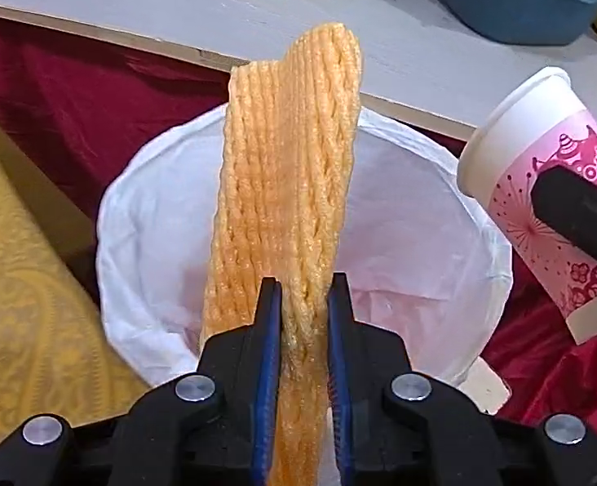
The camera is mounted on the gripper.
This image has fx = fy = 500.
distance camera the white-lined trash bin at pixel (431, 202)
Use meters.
0.373 meters
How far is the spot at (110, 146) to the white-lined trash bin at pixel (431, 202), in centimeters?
51.3 centimeters
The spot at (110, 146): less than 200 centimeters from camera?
Yes
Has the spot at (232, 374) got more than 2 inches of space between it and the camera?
Yes
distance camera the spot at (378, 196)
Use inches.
16.3 inches
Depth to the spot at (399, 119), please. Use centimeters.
37.8 centimeters
